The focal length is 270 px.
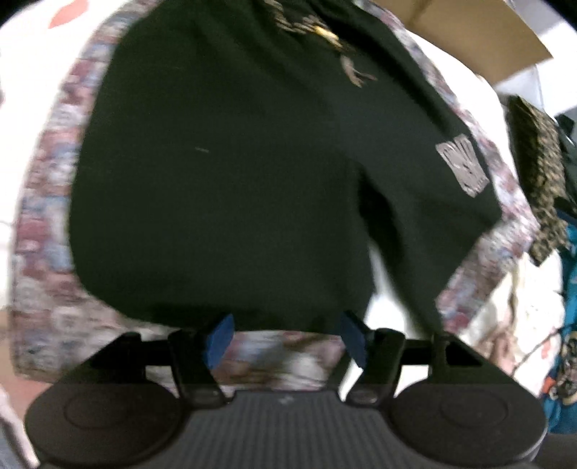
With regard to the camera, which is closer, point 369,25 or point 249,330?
point 249,330

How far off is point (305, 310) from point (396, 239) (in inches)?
4.19

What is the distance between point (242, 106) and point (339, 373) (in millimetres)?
243

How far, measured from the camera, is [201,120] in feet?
0.661

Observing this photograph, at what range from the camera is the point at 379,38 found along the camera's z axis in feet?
0.818

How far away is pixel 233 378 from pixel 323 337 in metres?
0.079

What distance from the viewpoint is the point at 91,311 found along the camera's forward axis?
6.73 inches

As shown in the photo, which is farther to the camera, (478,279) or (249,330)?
(478,279)

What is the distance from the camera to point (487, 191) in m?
0.278

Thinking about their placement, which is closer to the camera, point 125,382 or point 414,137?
point 125,382

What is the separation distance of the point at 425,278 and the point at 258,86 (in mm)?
243

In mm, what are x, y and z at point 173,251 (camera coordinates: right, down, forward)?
(-75, 8, 189)

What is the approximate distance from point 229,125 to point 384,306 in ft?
0.675

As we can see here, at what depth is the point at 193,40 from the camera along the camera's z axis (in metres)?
0.206

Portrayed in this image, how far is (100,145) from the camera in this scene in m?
0.183

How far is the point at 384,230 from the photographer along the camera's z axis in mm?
226

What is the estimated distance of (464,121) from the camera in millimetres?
283

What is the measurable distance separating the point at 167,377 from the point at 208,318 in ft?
0.191

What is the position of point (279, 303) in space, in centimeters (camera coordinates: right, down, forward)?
(0.4, 4.8, 20.0)

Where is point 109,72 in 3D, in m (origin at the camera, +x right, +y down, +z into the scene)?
(-0.164, -0.166, 0.187)

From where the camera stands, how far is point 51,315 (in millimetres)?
164

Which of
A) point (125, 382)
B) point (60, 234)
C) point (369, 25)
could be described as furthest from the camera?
point (369, 25)

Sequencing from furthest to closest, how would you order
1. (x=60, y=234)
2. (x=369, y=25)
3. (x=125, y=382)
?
1. (x=369, y=25)
2. (x=60, y=234)
3. (x=125, y=382)
